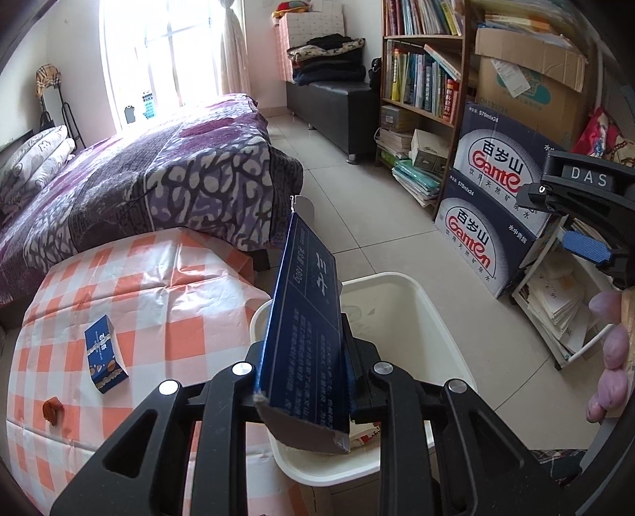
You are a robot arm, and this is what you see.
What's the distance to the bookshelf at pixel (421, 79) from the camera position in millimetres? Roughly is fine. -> 669
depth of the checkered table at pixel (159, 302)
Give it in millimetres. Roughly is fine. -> 296
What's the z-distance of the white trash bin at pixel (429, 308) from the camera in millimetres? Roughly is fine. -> 282
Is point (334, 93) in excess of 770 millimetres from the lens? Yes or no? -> yes
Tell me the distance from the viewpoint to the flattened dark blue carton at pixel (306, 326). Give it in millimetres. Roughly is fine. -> 80
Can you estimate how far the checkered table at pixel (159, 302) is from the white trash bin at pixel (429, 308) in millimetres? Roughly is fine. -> 366
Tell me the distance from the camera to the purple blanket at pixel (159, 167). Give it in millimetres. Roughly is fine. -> 427
